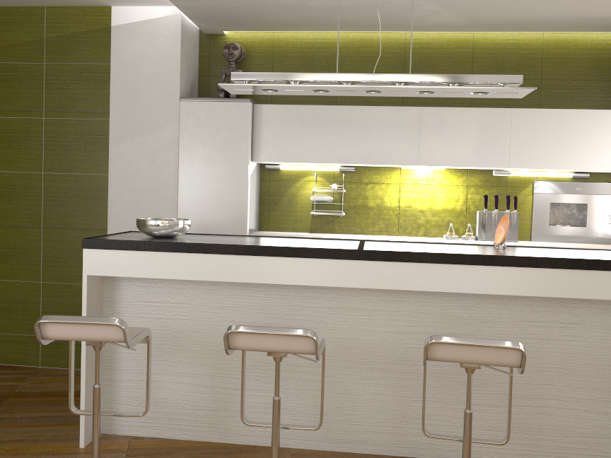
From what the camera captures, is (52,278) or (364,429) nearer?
(364,429)

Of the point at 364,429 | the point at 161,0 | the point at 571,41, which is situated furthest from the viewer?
the point at 571,41

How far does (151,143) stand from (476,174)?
2.50m

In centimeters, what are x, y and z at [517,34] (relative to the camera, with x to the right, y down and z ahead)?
(162, -149, 477)

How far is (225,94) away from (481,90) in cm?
215

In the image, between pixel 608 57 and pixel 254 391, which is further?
pixel 608 57

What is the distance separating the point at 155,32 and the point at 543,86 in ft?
9.72

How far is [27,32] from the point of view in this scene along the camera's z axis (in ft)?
15.5

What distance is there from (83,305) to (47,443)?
0.80 meters

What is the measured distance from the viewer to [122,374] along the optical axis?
3584 mm

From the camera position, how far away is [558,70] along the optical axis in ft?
15.6

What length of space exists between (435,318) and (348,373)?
1.84ft

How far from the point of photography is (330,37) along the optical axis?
4.93 metres

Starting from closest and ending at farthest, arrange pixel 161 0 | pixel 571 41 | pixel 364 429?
pixel 364 429 → pixel 161 0 → pixel 571 41

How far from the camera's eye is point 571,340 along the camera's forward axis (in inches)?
130

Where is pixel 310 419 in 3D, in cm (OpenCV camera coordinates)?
(3, 105, 348)

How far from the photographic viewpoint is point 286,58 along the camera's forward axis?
196 inches

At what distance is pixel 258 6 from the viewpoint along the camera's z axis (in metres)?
4.23

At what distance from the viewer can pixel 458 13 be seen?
4241mm

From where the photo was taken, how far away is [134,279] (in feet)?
11.6

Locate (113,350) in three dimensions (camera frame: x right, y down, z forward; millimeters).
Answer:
(-1091, 693, 3583)

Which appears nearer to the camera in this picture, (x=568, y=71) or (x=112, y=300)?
(x=112, y=300)

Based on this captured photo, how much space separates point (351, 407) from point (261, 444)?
0.55 m
